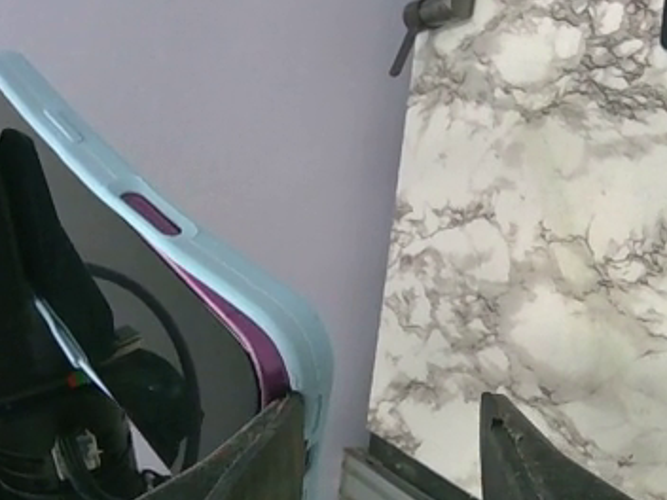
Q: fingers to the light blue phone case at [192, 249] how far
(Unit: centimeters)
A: Estimated at 5.3 cm.
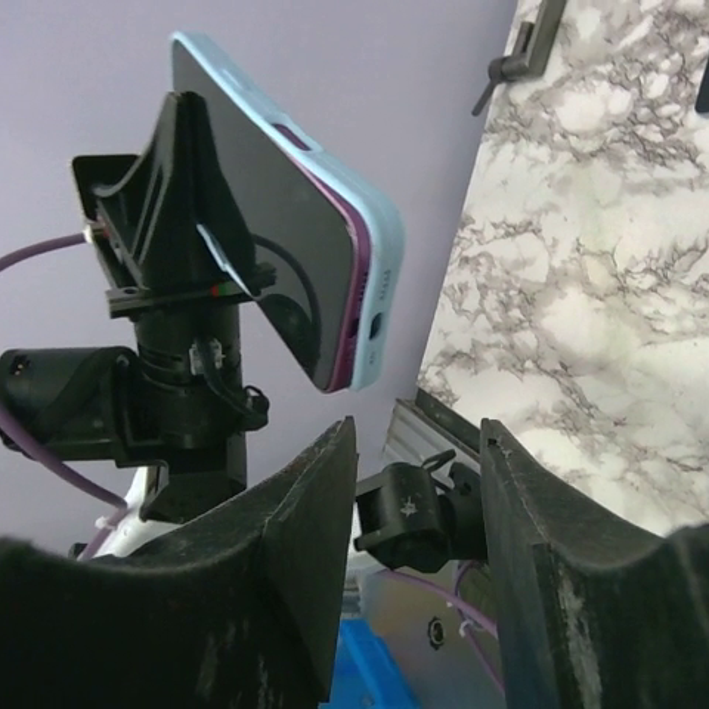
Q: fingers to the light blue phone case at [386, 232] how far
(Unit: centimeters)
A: Estimated at 5.5 cm.
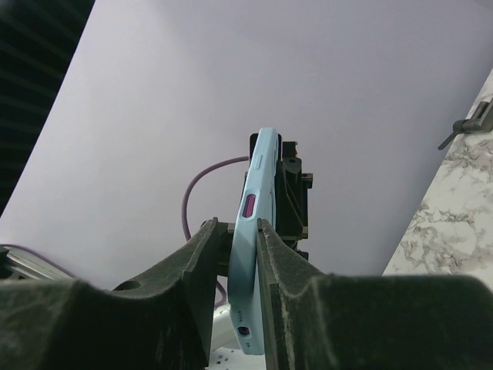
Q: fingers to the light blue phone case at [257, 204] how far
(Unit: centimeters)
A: Estimated at 2.1 cm.
